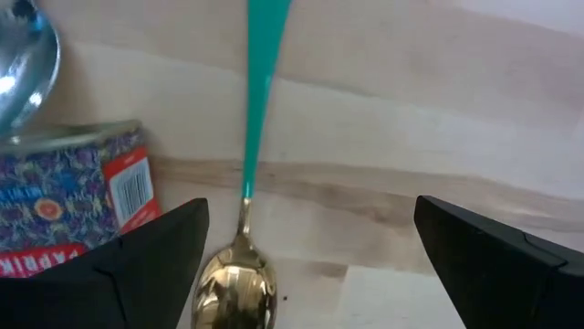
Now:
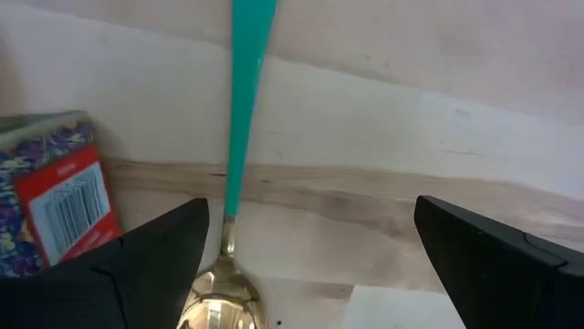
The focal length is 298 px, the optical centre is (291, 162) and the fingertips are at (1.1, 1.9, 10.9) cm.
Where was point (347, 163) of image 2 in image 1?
[338, 160]
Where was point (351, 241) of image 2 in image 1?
[344, 226]
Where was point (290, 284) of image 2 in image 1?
[294, 264]
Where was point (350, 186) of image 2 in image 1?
[342, 180]
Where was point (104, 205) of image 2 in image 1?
[149, 191]
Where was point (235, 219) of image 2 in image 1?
[250, 204]
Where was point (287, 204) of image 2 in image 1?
[290, 194]
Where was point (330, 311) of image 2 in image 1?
[328, 288]
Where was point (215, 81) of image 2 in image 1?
[235, 96]
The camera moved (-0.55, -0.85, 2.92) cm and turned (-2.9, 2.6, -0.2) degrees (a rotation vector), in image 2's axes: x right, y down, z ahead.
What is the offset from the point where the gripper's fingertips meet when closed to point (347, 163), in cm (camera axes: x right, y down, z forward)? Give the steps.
Same point in image 1: (338, 160)
Lens distortion: small
Without the rotation = (338, 160) rotated by (2.9, -2.6, 0.2) degrees = (324, 145)
Disparity in x = 324 - 347 = -23 px
Pixels from centre = 324 - 291 = 33 px
Depth = (focal length · move right - pixels from centre · move ahead) / disparity = (298 · (-0.55) - 33 · 2.92) / (-23) = (-163.9 - 96.36) / (-23) = -260.26 / (-23) = 11.3 cm
Right of the camera = (x - centre x) · depth / focal length = (347 - 291) · 11.3 / 298 = 2.1 cm
Down from the camera = (y - centre y) · depth / focal length = (163 - 162) · 11.3 / 298 = 0.0 cm
Offset = (right, down, depth) - fingertips = (2.1, 0.0, 11.3) - (1.1, 1.9, 10.9) = (1.0, -1.9, 0.4) cm
Would closing now pinch that exact spot? maybe
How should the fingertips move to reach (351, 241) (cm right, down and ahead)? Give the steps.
Same point in image 1: (344, 226)
Lens distortion: small
Without the rotation = (344, 226) rotated by (2.9, -2.6, 0.2) degrees = (330, 210)
Disparity in y = 210 - 241 = -31 px
Pixels from centre = 210 - 162 = 48 px
Depth = (focal length · move down - pixels from centre · move ahead) / disparity = (298 · (-0.85) - 48 · 2.92) / (-31) = (-253.3 - 140.16) / (-31) = -393.46 / (-31) = 12.7 cm
Right of the camera = (x - centre x) · depth / focal length = (351 - 291) · 12.7 / 298 = 2.6 cm
Down from the camera = (y - centre y) · depth / focal length = (241 - 162) · 12.7 / 298 = 3.4 cm
Offset = (right, down, depth) - fingertips = (2.6, 3.4, 12.7) - (1.1, 1.9, 10.9) = (1.5, 1.5, 1.8) cm
Would closing now pinch that exact spot? no
